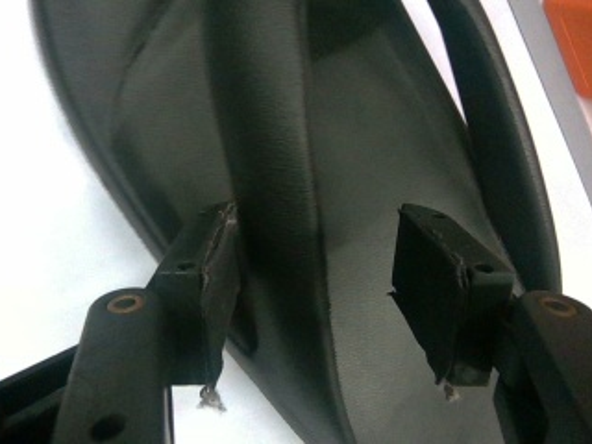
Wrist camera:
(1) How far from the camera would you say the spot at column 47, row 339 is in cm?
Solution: 14.3 centimetres
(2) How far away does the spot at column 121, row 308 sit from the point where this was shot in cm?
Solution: 6.5 centimetres
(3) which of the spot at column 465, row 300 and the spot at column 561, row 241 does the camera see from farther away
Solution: The spot at column 561, row 241
